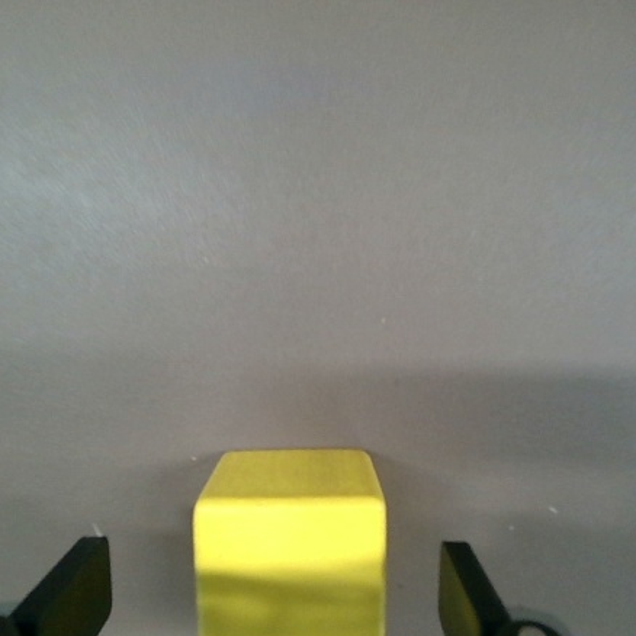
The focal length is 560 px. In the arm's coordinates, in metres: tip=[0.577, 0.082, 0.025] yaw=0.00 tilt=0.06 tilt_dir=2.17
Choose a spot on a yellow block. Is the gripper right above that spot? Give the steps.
Yellow block: pixel (292, 583)
Spot straight below the gripper: (280, 555)
Gap right in the picture ≈ 0.005 m
Gap up in the picture ≈ 0.001 m
Picture right, in the arm's axes = (cos(yaw), sin(yaw)) = (cos(0.00), sin(0.00)) = (1.000, 0.000)
Picture up, in the arm's axes = (-sin(yaw), cos(yaw)) = (0.000, 1.000)
Move = gap right × picture right + gap up × picture up = 0.005 × (1.000, 0.000) + 0.001 × (0.000, 1.000) = (0.005, 0.001) m
Goal = tip + move = (0.577, 0.082) + (0.005, 0.001) = (0.582, 0.083) m
Distance to move = √(0.005² + 0.001²) = 0.005 m
Lined up (within 0.02 m)? 0.005 < 0.02, so yes
